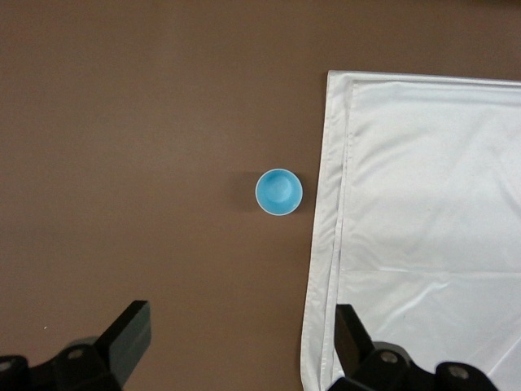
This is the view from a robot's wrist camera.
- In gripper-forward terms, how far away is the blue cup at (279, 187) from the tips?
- 43.7 centimetres
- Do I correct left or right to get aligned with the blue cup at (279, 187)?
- right
